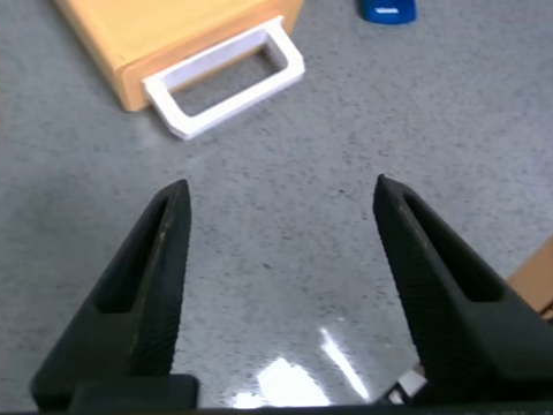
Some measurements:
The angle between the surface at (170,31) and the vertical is 79°.
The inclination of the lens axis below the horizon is 71°.
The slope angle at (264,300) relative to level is 0°.
